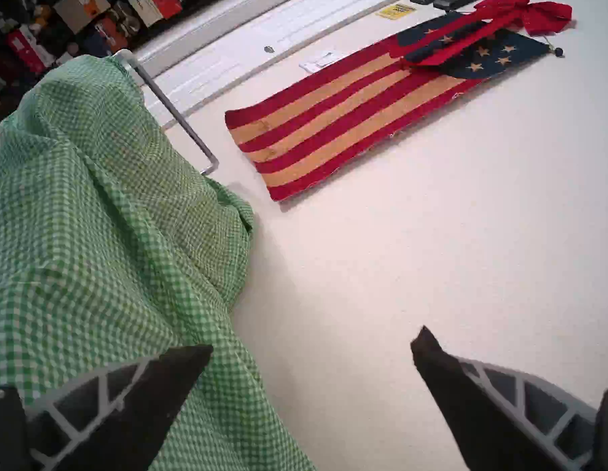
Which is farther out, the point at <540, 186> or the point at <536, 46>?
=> The point at <536, 46>.
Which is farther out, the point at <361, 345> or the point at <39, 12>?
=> The point at <39, 12>.
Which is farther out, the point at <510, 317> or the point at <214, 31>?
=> The point at <214, 31>.
